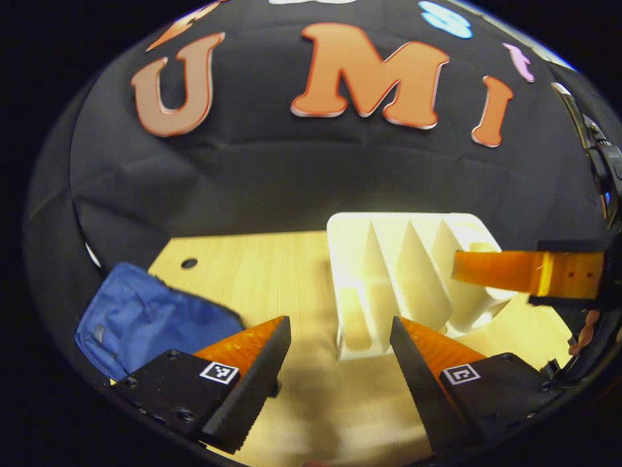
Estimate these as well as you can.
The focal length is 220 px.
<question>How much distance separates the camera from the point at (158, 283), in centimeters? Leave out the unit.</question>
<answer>35.3</answer>
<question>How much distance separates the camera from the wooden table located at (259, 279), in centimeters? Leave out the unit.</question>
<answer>50.3</answer>
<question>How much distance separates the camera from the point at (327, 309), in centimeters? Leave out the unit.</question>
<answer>42.2</answer>
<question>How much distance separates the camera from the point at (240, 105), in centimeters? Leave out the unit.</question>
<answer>37.2</answer>
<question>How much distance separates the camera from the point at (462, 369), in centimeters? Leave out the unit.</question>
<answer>5.4</answer>
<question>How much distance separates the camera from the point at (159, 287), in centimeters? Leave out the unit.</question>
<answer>34.3</answer>
